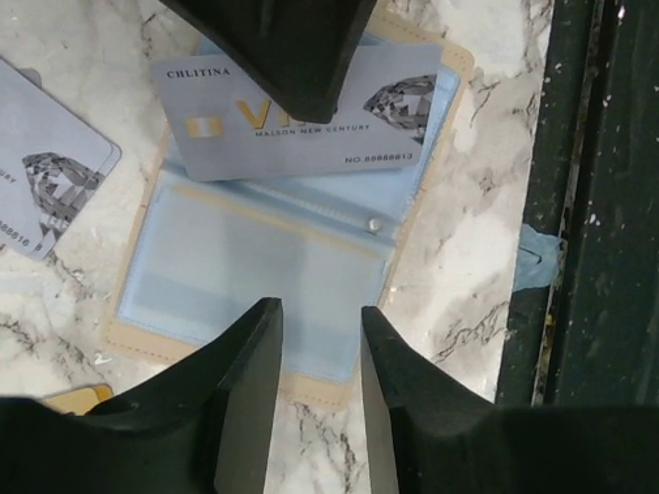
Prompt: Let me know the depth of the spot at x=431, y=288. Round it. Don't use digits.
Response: twenty-two centimetres

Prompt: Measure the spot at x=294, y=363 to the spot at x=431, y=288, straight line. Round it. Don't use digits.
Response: seven centimetres

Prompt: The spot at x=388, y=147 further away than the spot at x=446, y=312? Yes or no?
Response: no

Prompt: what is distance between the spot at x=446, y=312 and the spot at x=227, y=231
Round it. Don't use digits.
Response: ten centimetres

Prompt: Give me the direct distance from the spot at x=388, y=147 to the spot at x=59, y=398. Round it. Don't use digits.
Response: sixteen centimetres

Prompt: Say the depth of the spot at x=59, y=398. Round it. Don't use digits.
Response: twenty centimetres

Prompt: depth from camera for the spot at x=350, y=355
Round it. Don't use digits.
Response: twenty-two centimetres

